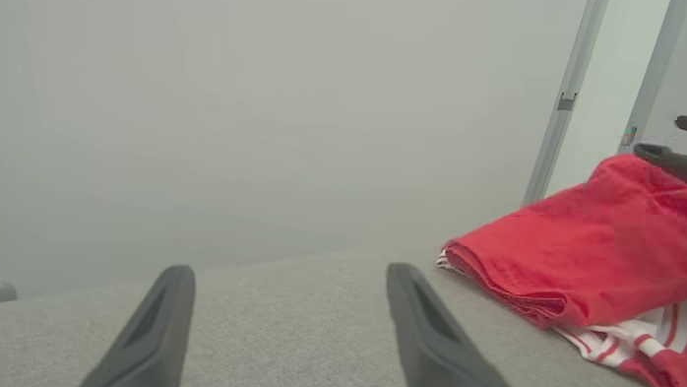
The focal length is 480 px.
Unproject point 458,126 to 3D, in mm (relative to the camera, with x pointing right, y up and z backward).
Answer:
(192, 111, -861)

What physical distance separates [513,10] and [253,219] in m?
0.55

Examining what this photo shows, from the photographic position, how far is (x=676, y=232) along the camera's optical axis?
0.34m

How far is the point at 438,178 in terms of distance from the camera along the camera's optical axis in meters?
0.88

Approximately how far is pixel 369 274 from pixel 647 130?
765mm

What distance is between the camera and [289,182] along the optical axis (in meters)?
0.70

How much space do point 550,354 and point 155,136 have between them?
469mm

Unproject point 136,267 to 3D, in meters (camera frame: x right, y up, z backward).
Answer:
(-0.269, -0.095, -0.599)

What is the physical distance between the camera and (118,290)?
309 millimetres

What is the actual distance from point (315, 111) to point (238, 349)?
47.6 centimetres

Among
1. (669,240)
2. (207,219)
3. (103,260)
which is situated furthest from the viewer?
(207,219)

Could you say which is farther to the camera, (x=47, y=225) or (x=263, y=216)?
(x=263, y=216)

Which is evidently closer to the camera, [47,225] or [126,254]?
[47,225]

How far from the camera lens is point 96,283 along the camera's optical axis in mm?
574

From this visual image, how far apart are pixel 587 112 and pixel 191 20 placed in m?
0.80

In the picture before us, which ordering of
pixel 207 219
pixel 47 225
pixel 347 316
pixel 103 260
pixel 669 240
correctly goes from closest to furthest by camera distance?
pixel 347 316, pixel 669 240, pixel 47 225, pixel 103 260, pixel 207 219

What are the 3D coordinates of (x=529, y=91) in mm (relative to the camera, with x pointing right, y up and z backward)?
(336, 185, -940)

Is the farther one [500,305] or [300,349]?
[500,305]

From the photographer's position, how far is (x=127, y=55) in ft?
1.70

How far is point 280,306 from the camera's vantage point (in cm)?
30.7

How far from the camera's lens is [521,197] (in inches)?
41.08

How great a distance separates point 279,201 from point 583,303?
1.494 feet

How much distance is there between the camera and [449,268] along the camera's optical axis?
1.364ft
